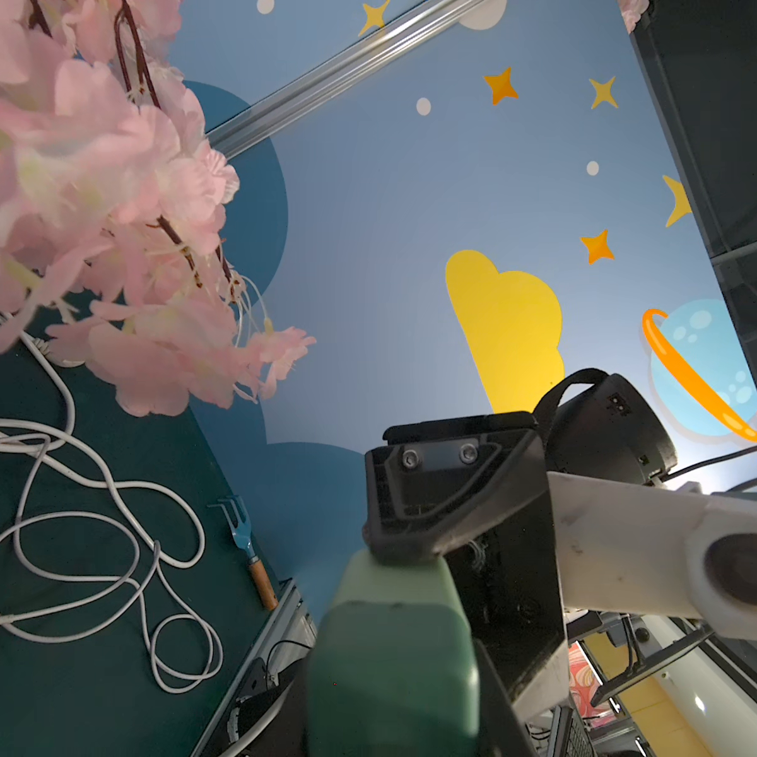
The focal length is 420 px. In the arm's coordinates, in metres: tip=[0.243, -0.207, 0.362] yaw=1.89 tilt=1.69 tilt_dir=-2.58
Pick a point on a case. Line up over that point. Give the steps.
Case: at (392, 654)
Going straight down, the gripper lands: left of the picture
Offset right in the picture ~ -0.010 m (measured in the arm's xy plane; from this camera angle, the point appears right of the landing spot)
Offset up in the picture ~ -0.016 m
Picture right, in the arm's axes = (cos(yaw), sin(yaw)) = (cos(1.89), sin(1.89)) = (-0.314, 0.949)
Picture up, in the arm's axes = (-sin(yaw), cos(yaw)) = (-0.949, -0.314)
Move = offset right * picture right + offset up * picture up = -0.010 * (-0.314, 0.949) + (-0.016) * (-0.949, -0.314) = (0.018, -0.004) m
Target = tip + move = (0.243, -0.207) + (0.018, -0.004) = (0.261, -0.211) m
Distance to move = sqrt(0.018**2 + (-0.004)**2) = 0.018 m
Lined up already (within 0.02 m)? 0.018 < 0.02, so yes
